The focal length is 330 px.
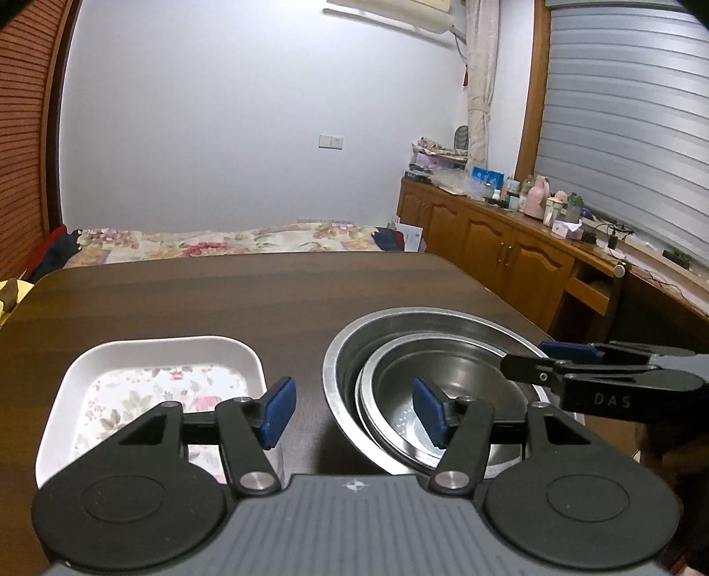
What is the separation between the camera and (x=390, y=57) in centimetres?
186.9

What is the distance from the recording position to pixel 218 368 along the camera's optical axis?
0.235 metres

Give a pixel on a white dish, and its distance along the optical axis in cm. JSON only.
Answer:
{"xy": [164, 355], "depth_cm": 22.0}

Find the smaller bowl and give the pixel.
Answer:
(443, 381)

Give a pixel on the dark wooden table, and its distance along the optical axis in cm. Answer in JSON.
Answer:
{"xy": [222, 301], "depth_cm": 34.9}

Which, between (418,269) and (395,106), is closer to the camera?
(418,269)

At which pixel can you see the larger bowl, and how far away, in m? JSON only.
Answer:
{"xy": [426, 324], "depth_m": 0.234}

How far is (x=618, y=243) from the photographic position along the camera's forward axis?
1212 millimetres

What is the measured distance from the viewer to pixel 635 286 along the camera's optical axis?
0.542 meters

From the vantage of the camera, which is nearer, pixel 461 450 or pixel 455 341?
pixel 461 450

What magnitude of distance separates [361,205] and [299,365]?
228.3 cm

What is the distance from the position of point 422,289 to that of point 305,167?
77.58 inches

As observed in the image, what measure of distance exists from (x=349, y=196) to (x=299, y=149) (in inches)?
20.42

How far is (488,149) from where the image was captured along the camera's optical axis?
2.023 m

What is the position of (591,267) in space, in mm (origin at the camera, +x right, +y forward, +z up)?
(988, 1133, 170)

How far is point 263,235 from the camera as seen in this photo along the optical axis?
1434 millimetres

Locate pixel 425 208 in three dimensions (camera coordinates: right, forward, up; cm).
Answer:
(45.6, 215.4, 67.8)

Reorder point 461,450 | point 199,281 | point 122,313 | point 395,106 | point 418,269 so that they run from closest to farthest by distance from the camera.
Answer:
point 461,450 < point 122,313 < point 199,281 < point 418,269 < point 395,106

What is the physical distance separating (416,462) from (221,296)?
0.299m

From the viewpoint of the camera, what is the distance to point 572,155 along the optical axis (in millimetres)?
1475

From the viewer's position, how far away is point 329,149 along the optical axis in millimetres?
2111
